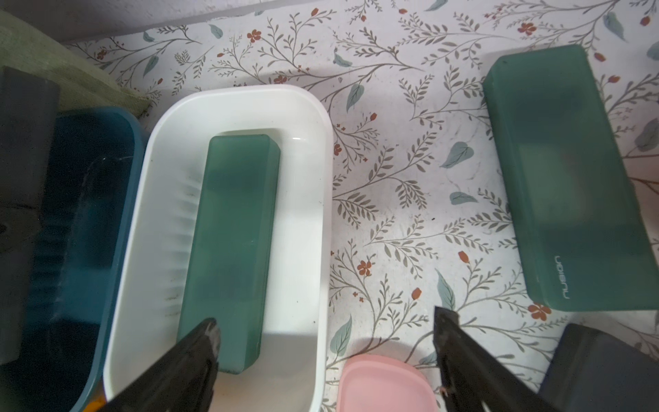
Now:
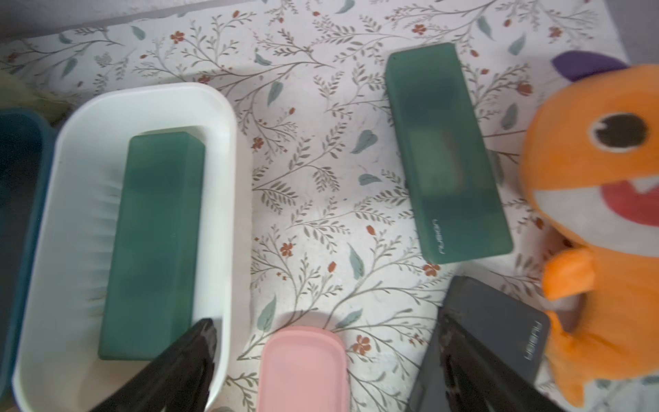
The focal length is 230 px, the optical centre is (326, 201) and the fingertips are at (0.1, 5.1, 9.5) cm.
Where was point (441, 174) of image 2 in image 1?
[560, 201]
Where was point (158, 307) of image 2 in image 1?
[235, 315]
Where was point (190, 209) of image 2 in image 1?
[267, 215]
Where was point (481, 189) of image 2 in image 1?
[613, 225]
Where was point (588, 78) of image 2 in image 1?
out of view
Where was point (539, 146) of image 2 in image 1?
out of view
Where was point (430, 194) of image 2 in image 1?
[549, 224]
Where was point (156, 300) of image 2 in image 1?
[233, 308]
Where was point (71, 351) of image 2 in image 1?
[150, 347]
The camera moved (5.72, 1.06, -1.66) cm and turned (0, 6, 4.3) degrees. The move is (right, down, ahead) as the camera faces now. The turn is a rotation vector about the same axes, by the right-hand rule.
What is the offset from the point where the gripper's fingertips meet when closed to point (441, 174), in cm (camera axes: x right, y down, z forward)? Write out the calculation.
Match in image 1: (560, 201)
Lens distortion: small
With the camera's turn undone = (560, 201) rotated by (0, -6, -4.3) degrees = (515, 186)
Shift in x = 515 - 441 = 74 px
Pixels from centre = 515 - 326 = 189 px
Depth = (focal length · move right - pixels from centre · move ahead) / shift = (230 · 5.72 - 189 · (-1.66)) / 74 = (1315.6 - (-313.74)) / 74 = 1629.34 / 74 = 22.0 cm
Right of the camera = (x - centre x) · depth / focal length = (441 - 326) · 22.0 / 230 = 11.0 cm
Down from the camera = (y - centre y) · depth / focal length = (174 - 201) · 22.0 / 230 = -2.6 cm
From the fingertips = (right, down, depth) - fingertips = (11.0, -2.6, 22.0) - (0.1, 5.1, 9.5) = (10.9, -7.7, 12.5) cm
Between the fingers? no
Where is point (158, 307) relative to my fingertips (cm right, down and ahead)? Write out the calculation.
Match in image 1: (235, 315)
Lens distortion: small
With the camera's turn undone = (235, 315) rotated by (0, -6, -4.3) degrees = (215, 328)
Shift in x = 215 - 158 = 57 px
Pixels from centre = 215 - 326 = -111 px
Depth = (focal length · move right - pixels from centre · move ahead) / shift = (230 · 5.72 - (-111) · (-1.66)) / 57 = (1315.6 - 184.26) / 57 = 1131.34 / 57 = 19.8 cm
Right of the camera ≈ -14.5 cm
Down from the camera ≈ 8.4 cm
From the fingertips = (right, down, depth) - fingertips = (-14.5, 8.4, 19.8) - (0.1, 5.1, 9.5) = (-14.6, 3.3, 10.3) cm
Between the fingers? no
